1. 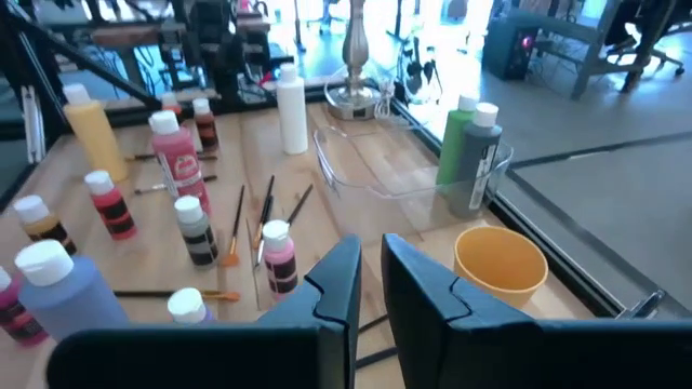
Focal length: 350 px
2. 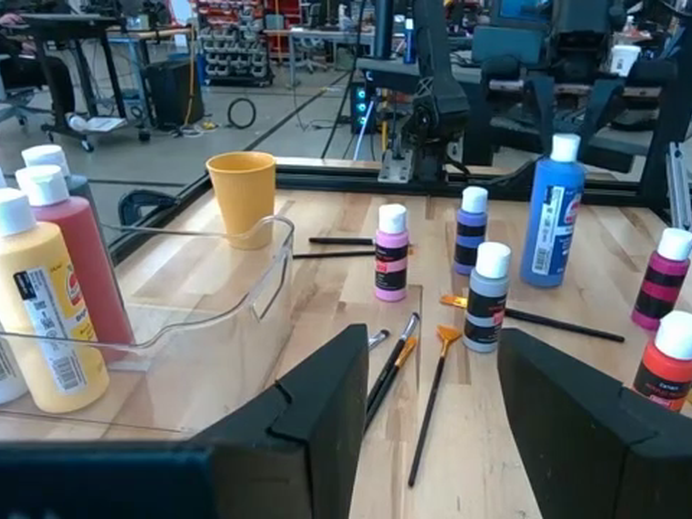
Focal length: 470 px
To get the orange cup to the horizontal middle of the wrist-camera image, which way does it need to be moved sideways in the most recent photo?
right
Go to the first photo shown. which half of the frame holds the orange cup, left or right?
right
